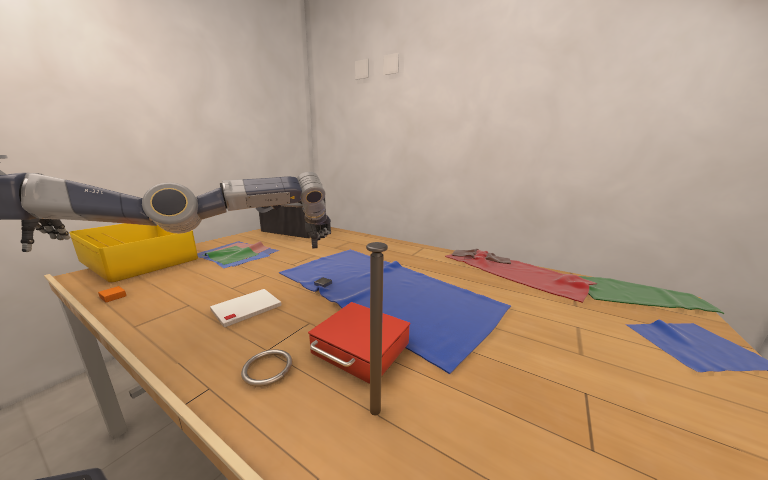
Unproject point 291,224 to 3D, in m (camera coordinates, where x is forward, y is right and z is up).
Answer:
(1.523, -0.520, 0.087)

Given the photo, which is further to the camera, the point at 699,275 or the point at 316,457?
the point at 699,275

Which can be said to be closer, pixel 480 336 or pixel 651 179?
pixel 480 336

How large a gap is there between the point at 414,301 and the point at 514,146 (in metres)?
1.403

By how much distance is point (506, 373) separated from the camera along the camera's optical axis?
1.908 ft

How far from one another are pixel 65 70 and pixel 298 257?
1428 mm

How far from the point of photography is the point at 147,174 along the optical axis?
160.5 cm

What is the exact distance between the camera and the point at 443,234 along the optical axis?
2144 mm

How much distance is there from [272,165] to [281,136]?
26.6 cm

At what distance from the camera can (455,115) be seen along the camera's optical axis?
6.182ft

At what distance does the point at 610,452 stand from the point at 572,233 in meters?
1.553

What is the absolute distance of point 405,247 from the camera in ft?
4.535

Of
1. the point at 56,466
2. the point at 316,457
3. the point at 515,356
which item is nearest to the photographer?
the point at 316,457

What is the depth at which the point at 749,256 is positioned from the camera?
133.1 cm

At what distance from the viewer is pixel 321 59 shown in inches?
92.32

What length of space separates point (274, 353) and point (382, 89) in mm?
2091

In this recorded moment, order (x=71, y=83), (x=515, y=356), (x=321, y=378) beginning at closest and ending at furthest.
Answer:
(x=321, y=378) → (x=515, y=356) → (x=71, y=83)

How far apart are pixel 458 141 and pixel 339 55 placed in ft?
4.153

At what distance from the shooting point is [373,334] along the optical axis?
0.433m

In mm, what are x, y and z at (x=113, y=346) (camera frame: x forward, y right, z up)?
(624, -624, -245)

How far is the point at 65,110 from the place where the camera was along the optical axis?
130.3 cm

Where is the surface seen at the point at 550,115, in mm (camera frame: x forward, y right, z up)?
(1607, 988, 739)

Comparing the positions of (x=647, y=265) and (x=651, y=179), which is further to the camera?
(x=647, y=265)
